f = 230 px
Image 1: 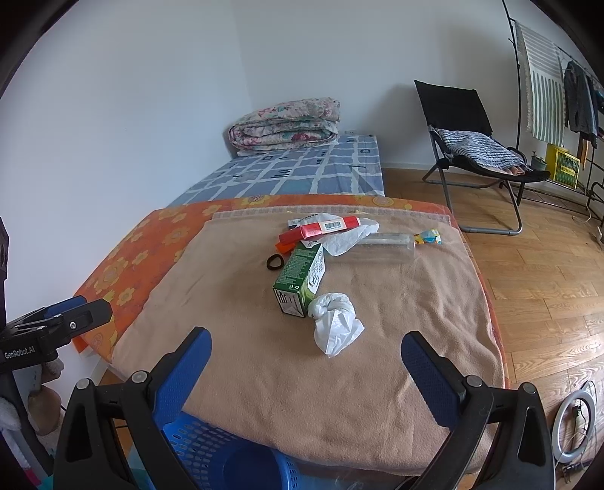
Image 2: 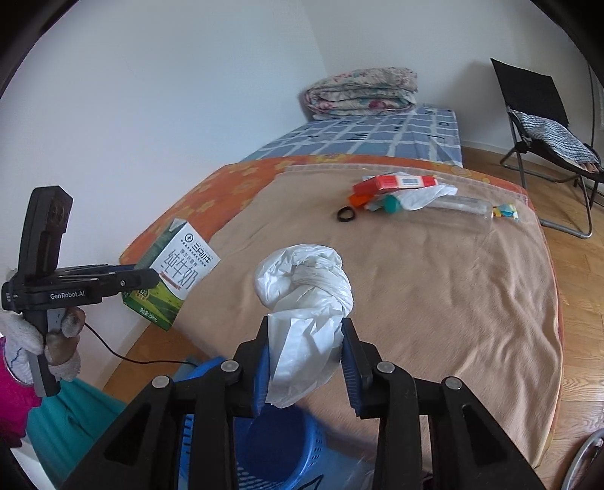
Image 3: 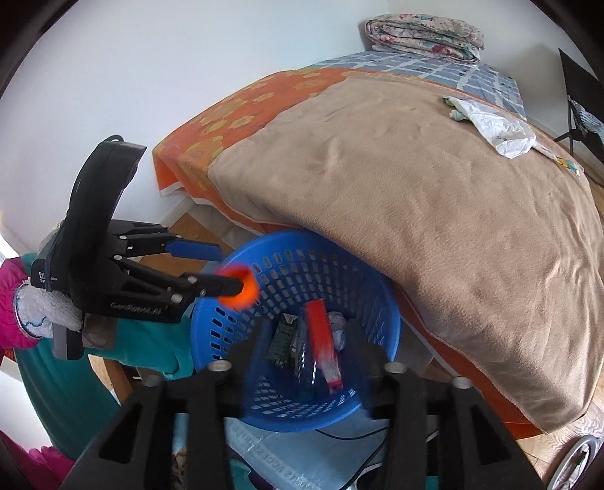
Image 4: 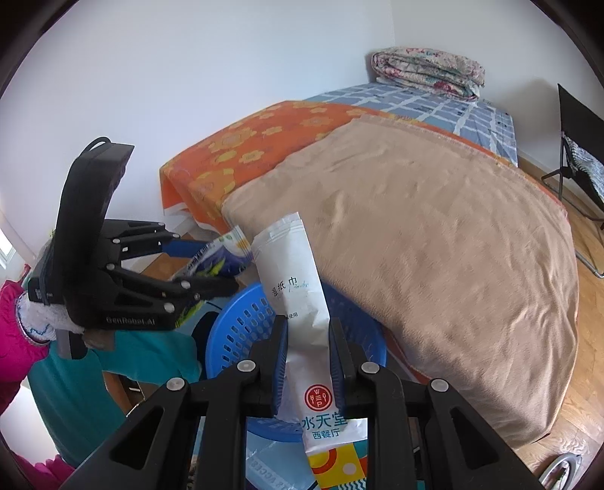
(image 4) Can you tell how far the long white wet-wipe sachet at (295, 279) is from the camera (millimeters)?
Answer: Approx. 123mm
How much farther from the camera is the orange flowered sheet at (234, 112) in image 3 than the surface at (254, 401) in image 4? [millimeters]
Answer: 471mm
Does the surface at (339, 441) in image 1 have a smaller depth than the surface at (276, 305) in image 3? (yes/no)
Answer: Yes
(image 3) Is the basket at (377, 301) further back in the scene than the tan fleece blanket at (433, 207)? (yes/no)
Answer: Yes
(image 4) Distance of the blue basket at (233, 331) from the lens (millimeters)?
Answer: Approx. 365mm
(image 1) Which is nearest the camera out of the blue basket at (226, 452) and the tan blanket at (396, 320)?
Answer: The tan blanket
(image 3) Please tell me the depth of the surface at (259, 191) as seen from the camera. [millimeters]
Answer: Approx. 292mm
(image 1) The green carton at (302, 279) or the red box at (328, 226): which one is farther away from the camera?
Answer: The red box
